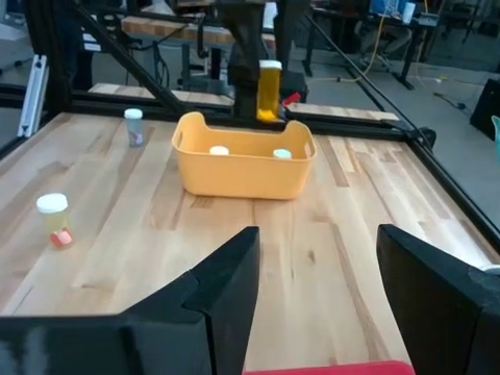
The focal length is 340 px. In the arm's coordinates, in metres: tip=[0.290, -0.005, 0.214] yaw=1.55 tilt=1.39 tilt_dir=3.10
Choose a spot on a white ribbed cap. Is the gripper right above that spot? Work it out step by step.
White ribbed cap: pixel (51, 202)
Spot straight below the gripper: below the image
Gap right in the image ≈ -0.241 m
Gap up in the image ≈ 0.205 m
Image right, in the arm's axes = (cos(yaw), sin(yaw)) = (cos(1.55), sin(1.55)) = (0.021, 1.000)
Image up, in the arm's axes = (-sin(yaw), cos(yaw)) = (-1.000, 0.021)
Move = gap right × image right + gap up × image up = -0.241 × (0.021, 1.000) + 0.205 × (-1.000, 0.021) = (-0.210, -0.237) m
New position = tip + move = (0.290, -0.005) + (-0.210, -0.237) = (0.080, -0.242) m
Distance to move = √((-0.210)² + (-0.237)²) = 0.317 m
Lined up (within 0.02 m)? 0.317 ≥ 0.02, so no
